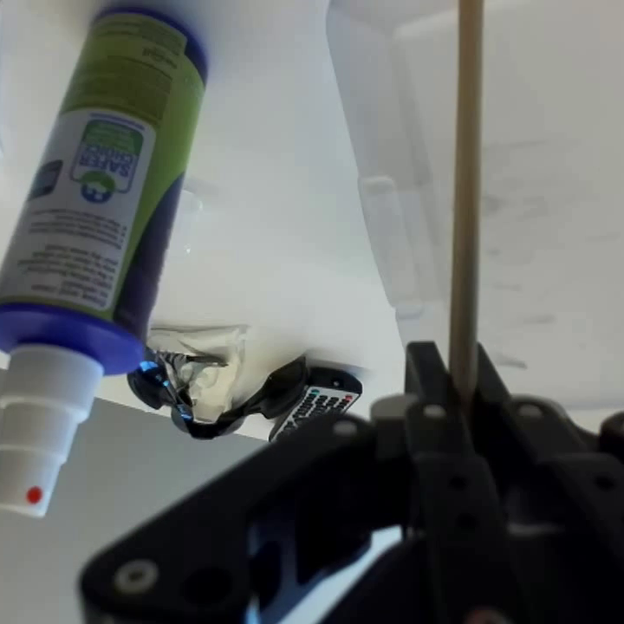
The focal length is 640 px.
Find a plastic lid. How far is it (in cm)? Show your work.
Pixel: (50, 382)
Endpoints: (18, 512), (61, 347)
Size in pixels = √((61 − 18)² + (512 − 347)²) = 171 px
Real size ≈ 4.9 cm
Depth = focal length × real size / size in pixels = 640 × 4.9 / 171 = 18.3 cm
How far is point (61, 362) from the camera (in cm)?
19.5
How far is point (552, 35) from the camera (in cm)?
21.0
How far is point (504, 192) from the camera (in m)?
0.238
